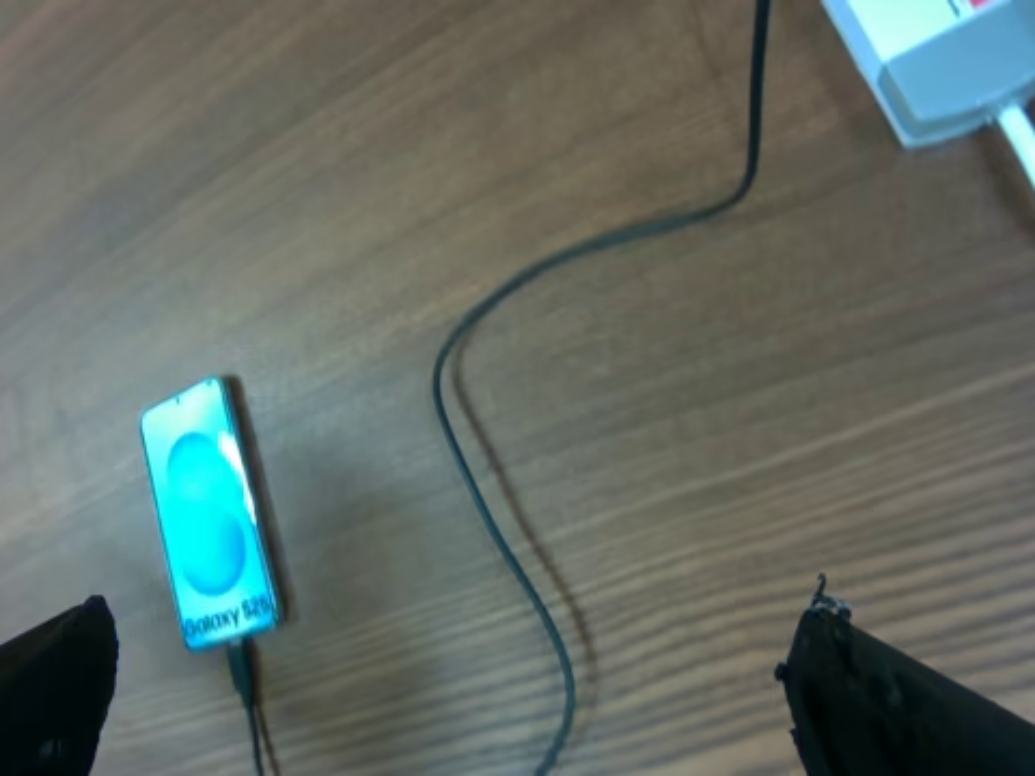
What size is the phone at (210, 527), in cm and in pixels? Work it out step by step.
Real size: about 14.4 cm
Endpoints: (183, 392), (234, 639)
Size in the image = sqrt((234 - 183)^2 + (639 - 392)^2) = 252 px
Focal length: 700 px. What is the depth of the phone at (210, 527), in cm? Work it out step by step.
Distance from the camera = focal length * real size / size in the image = 700 * 14.4 / 252 = 40.0 cm
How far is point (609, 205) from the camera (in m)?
0.331
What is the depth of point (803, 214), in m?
0.296
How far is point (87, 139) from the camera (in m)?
0.492
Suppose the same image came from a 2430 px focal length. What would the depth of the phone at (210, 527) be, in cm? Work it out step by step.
Distance from the camera = focal length * real size / size in the image = 2430 * 14.4 / 252 = 138.9 cm
